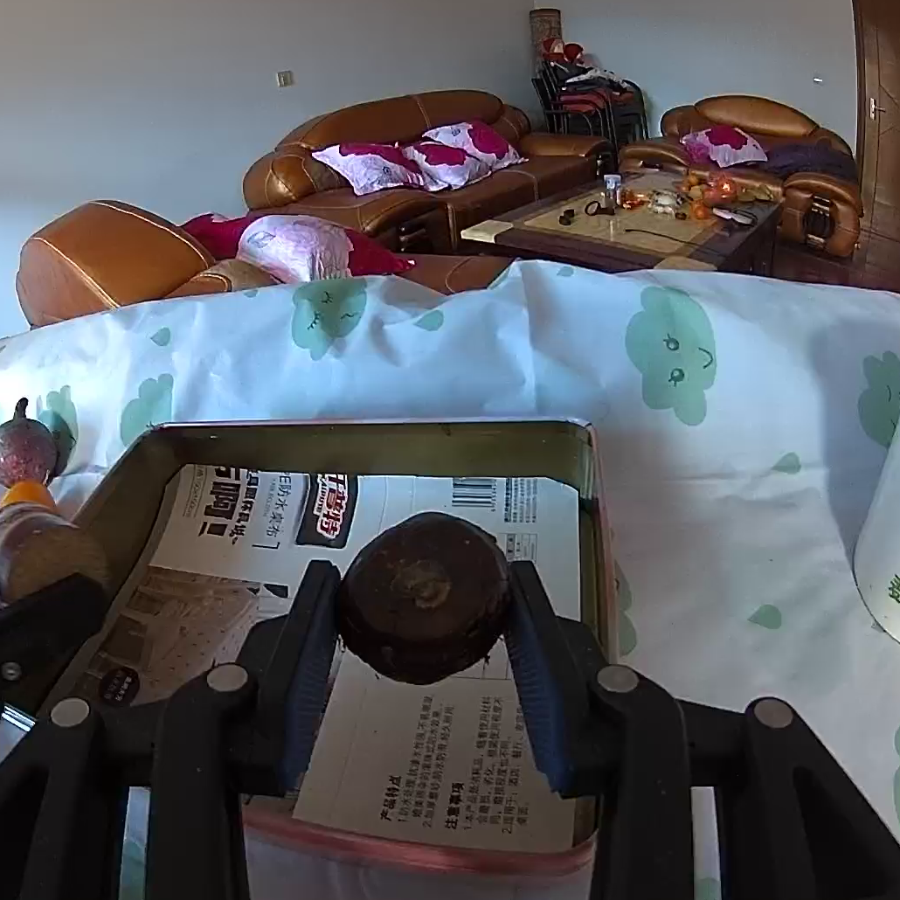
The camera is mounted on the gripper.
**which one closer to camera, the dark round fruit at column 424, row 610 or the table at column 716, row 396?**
The dark round fruit is nearer.

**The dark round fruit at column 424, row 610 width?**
About 3.5 cm across.

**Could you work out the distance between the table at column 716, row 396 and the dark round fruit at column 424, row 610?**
Best guess: 18.6 cm.

